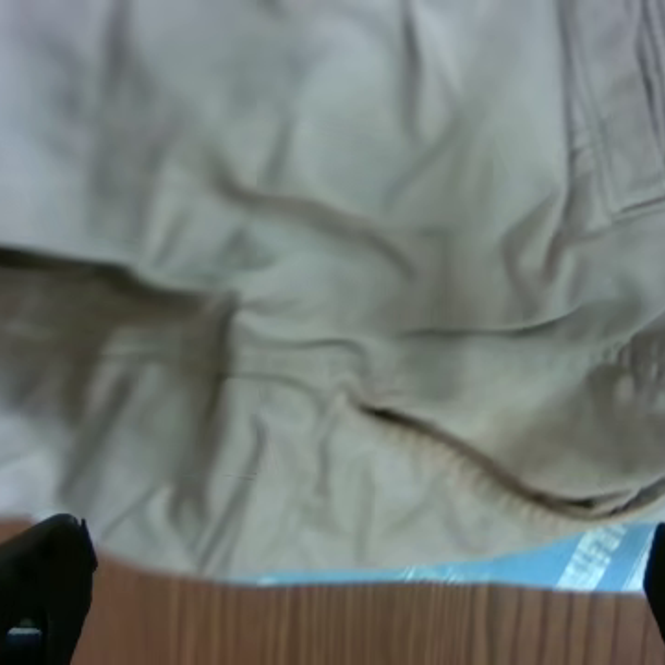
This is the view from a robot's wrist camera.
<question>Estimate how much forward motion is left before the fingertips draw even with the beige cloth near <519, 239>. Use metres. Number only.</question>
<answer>0.104</answer>
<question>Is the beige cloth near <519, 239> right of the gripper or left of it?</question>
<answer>right</answer>
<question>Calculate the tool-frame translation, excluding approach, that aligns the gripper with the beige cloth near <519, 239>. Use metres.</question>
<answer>right: 0.045; up: 0.021</answer>
